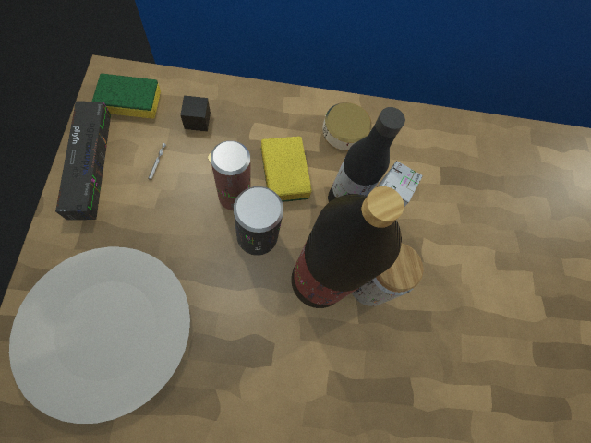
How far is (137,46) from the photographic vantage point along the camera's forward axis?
5.262ft

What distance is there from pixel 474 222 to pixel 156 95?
0.60m

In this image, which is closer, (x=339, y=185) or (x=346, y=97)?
(x=339, y=185)

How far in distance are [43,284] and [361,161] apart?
47.5 cm

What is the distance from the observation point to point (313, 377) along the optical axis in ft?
1.74

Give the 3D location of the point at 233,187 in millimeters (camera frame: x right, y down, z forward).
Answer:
(-88, -48, 520)

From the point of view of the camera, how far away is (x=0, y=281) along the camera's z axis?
47.76 inches

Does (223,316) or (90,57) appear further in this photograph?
(90,57)

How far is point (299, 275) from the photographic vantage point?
48.5 cm

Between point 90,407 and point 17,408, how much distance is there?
0.10 m

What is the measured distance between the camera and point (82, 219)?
22.39 inches

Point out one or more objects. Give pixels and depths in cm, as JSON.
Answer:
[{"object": "bottle", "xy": [368, 157], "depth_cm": 47.2}, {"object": "cube", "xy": [195, 113], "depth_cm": 61.5}, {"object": "sponge", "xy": [127, 95], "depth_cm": 62.5}, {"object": "box", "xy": [84, 161], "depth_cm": 56.6}]

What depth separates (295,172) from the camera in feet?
2.00

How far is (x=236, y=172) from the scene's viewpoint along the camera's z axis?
0.48 meters

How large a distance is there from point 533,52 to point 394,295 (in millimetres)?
805

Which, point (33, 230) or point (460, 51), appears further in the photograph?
point (460, 51)

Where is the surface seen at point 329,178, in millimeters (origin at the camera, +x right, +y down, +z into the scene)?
(59, -76, 646)

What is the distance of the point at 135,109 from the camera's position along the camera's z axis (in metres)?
0.63
